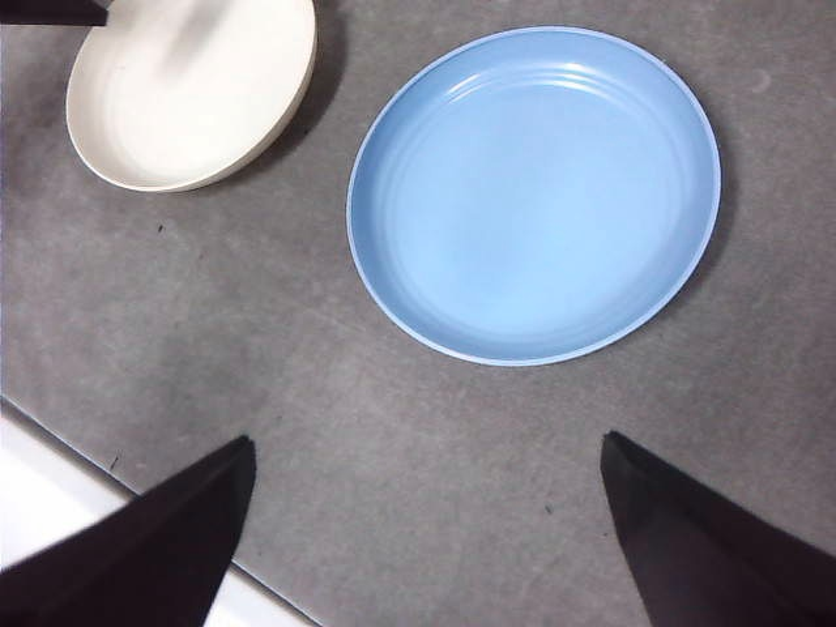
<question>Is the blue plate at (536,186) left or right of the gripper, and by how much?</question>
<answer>6.2 cm to the right to line up with the blue plate at (536,186).</answer>
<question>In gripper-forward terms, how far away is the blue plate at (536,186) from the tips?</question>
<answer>23.8 cm in the pointing direction.</answer>
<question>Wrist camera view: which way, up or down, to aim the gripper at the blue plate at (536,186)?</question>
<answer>Up from the camera's view.</answer>
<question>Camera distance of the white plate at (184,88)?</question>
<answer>I'd estimate 42.2 cm.</answer>
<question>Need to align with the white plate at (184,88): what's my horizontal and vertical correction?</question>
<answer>17.4 cm to the left and 6.8 cm up, then it's aligned.</answer>
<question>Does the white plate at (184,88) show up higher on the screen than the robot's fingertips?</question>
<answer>Yes.</answer>
